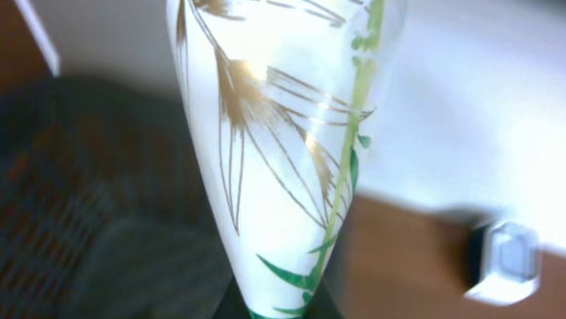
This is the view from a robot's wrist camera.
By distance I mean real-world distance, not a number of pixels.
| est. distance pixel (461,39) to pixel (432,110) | 0.11 metres. |
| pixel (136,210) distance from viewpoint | 0.46 metres. |
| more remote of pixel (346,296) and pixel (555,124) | Pixel (346,296). |
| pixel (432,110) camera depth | 0.43 metres. |
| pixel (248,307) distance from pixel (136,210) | 0.45 metres. |
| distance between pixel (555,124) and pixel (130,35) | 0.59 metres. |
